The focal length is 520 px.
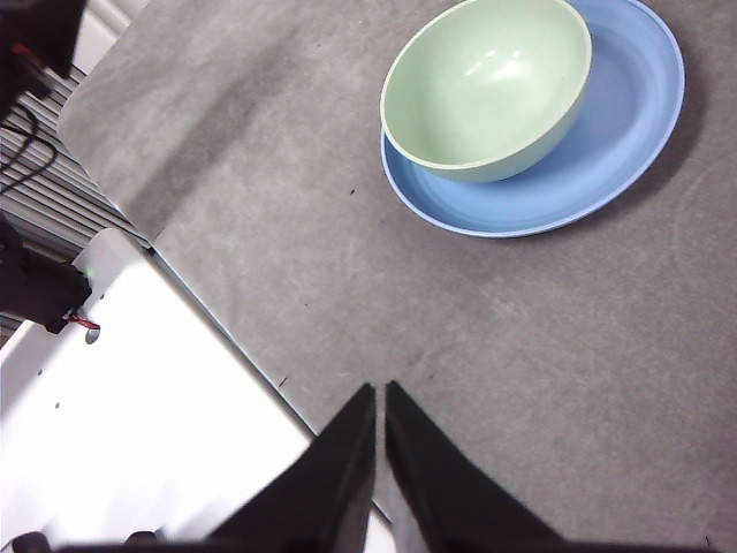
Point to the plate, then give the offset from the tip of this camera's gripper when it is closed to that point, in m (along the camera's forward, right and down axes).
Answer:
(622,128), offset (0.219, 0.159, -0.126)

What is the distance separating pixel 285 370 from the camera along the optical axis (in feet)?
1.272

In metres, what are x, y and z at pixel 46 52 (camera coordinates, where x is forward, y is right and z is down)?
(0.376, -0.240, -0.161)

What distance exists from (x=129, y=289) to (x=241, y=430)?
203 millimetres

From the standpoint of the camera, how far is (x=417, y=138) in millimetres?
382

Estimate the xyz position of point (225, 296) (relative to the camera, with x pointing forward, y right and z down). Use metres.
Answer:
(0.442, -0.130, 0.019)

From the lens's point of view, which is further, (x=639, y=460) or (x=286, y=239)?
(x=286, y=239)

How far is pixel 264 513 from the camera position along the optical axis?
72mm

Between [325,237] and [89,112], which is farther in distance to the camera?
[89,112]

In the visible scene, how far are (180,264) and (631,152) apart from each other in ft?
1.250

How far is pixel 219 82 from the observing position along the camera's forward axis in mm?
565

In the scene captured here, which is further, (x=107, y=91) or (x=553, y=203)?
(x=107, y=91)

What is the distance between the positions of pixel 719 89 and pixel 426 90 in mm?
190

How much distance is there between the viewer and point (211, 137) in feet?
1.753

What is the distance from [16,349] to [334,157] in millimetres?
392

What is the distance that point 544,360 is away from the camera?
31.0cm

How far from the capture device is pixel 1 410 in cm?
51.3

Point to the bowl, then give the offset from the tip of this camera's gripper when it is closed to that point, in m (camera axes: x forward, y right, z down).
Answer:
[486,86], offset (0.272, 0.082, -0.172)

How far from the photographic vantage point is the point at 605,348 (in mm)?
298
